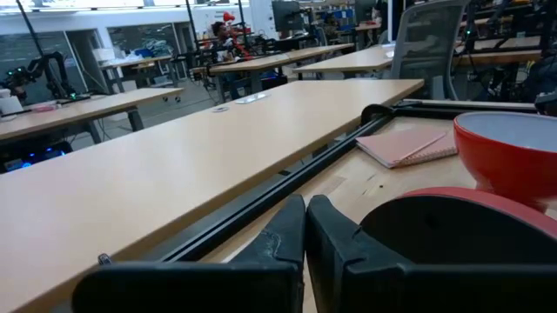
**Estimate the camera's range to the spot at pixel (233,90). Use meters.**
Roughly 3.518 meters from the viewpoint.

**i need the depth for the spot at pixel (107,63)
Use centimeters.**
That's 501.2 centimeters.

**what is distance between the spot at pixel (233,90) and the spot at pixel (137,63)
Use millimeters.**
Approximately 2862 millimeters.

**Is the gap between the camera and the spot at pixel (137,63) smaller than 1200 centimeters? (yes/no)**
Yes

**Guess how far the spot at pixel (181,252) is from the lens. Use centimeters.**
Close to 34.7 centimeters.

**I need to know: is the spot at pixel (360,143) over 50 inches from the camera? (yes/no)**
No

